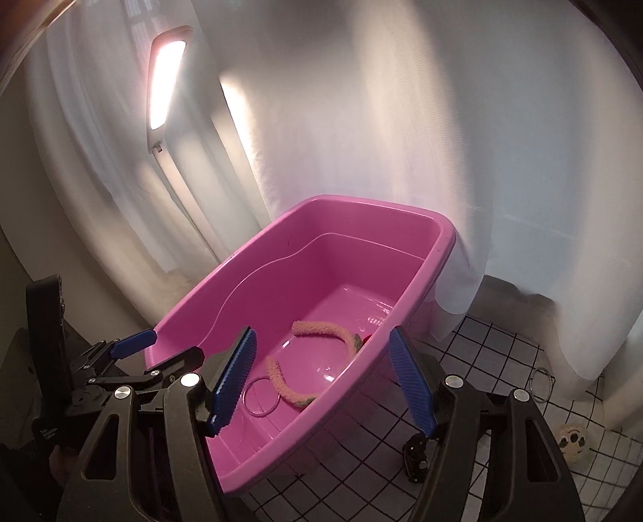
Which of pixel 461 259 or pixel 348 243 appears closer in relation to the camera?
pixel 461 259

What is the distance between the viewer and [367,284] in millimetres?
425

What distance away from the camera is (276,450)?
129mm

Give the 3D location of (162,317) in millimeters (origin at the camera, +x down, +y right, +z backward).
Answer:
(106, -399, -515)

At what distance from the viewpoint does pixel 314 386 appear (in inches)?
13.69

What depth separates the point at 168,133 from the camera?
14.39 inches

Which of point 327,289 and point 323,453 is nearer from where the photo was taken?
point 323,453

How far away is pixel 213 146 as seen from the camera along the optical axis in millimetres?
464

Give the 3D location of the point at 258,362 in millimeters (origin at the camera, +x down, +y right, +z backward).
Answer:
(155, -114, -407)

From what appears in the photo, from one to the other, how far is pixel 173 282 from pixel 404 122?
0.64m

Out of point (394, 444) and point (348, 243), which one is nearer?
point (394, 444)

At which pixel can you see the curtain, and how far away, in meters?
(442, 120), 0.161 meters

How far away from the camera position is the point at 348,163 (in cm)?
34.5

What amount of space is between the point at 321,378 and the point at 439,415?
315 millimetres

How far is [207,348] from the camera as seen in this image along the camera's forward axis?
0.34 metres

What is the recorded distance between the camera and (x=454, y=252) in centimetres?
24.3

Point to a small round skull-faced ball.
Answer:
(572, 439)

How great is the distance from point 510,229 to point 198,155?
0.57 metres

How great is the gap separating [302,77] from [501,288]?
0.40 m

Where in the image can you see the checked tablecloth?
(482,361)
